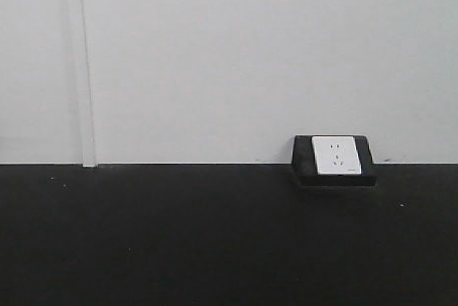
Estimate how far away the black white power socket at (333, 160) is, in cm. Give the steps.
Real size ≈ 10.4 cm
Endpoints: (333, 135), (333, 185)
Size in pixels = 185 - 135 = 50 px
Focal length ≈ 500 px
Depth = focal length · real size / size in pixels = 500 · 10.4 / 50 = 104.0 cm
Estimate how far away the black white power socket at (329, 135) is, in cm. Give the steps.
Real size ≈ 15.7 cm
Endpoints: (293, 135), (365, 135)
Size in pixels = 365 - 293 = 72 px
Depth = focal length · real size / size in pixels = 500 · 15.7 / 72 = 109.0 cm
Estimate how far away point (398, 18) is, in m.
0.943
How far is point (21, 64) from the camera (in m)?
0.980
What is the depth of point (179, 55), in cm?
96.9
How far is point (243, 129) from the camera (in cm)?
103.4
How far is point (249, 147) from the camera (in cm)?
105.0
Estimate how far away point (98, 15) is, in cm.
93.8
